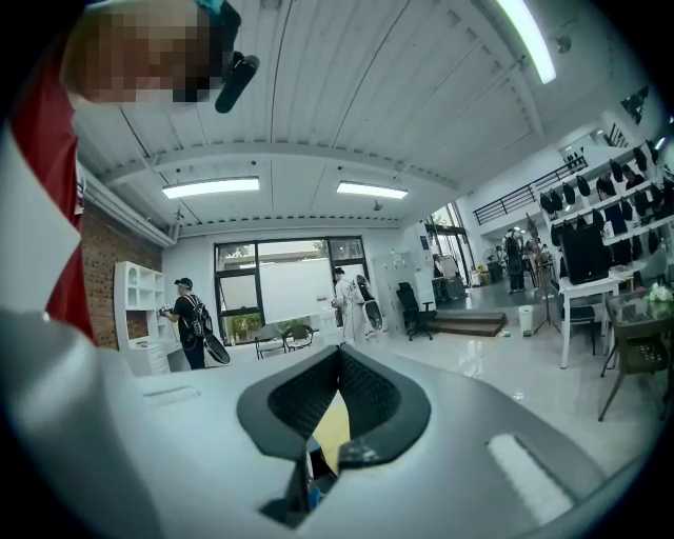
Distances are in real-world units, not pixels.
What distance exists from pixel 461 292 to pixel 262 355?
5.24 m

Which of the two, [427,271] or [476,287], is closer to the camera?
[427,271]

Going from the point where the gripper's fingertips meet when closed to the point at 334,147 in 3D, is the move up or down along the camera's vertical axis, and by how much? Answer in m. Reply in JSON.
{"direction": "up", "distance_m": 1.490}

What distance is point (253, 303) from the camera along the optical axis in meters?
3.04

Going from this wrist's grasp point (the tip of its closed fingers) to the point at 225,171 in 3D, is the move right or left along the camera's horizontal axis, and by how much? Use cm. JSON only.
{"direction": "left", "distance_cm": 141.5}

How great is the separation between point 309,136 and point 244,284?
9.554 feet

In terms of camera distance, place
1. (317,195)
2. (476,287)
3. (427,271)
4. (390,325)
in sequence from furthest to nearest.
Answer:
(476,287), (427,271), (390,325), (317,195)

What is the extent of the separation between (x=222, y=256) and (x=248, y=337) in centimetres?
179.5

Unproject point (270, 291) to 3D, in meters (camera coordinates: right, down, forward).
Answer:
(-1.433, 0.489, 3.172)

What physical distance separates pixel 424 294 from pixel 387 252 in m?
1.42

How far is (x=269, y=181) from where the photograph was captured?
6.584 feet

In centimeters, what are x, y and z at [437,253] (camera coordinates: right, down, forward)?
(309.4, -45.8, 449.3)

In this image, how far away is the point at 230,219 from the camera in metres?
2.72

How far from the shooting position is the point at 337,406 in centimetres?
52.4

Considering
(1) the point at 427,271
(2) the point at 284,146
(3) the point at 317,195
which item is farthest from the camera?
(1) the point at 427,271

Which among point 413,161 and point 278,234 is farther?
point 278,234

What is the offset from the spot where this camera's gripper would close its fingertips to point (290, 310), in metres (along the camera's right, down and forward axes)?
(-1.020, 0.847, 3.143)

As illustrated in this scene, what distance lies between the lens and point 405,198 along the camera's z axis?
3.02 meters

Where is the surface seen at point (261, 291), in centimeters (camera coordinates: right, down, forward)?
(-160.0, 48.6, 311.7)

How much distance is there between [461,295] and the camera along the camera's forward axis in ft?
12.91

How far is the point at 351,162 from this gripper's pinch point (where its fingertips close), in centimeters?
208.8

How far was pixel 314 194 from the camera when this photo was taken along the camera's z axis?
254.5 centimetres

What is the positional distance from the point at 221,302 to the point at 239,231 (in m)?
1.53

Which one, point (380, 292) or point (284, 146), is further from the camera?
point (380, 292)

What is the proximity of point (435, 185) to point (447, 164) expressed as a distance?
419 millimetres

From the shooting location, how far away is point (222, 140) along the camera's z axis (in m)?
1.17

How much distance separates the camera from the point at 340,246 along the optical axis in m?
3.86
